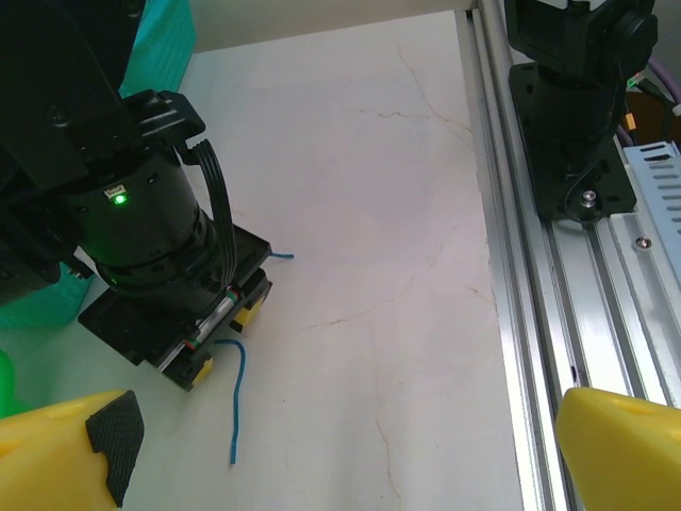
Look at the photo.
Operator: how far in front of the tool tip is the aluminium rail at [511, 266], along the approach
No need to be exact.
Robot: 22 centimeters
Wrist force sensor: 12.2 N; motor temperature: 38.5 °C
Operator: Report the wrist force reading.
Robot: The wrist force sensor reads 12.2 N.
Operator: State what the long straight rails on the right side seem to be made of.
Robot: Silvery metal, probably aluminium
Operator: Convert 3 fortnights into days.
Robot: 42 days
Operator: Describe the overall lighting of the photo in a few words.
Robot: Fairly bright and even
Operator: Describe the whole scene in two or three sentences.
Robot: A black robot arm reaches in from the left over a pale, marble-like surface with brownish veins, with pieces of thin blue cord at its gripper. Silvery metal rails run along the right side, with another black mechanical part mounted on them. Yellow gripper fingers poke in at the two lower corners, and there are teal and green items at the left edge.
